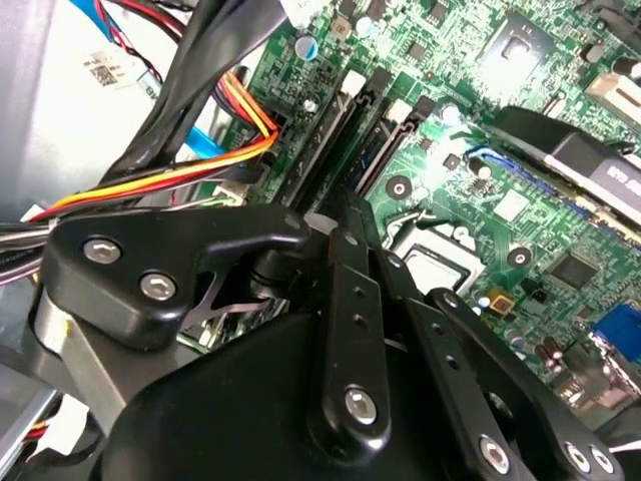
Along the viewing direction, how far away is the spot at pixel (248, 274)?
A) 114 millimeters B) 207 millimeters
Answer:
A)
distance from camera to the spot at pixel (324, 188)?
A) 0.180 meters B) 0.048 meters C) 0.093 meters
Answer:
A)
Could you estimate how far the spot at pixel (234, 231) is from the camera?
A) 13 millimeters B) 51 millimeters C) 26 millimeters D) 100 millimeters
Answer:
D)
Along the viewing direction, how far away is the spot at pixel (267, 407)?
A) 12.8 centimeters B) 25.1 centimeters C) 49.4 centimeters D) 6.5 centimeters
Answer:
D)
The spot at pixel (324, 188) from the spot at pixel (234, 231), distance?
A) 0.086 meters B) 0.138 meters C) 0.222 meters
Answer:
A)
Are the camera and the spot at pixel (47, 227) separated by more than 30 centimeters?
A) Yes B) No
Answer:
B)
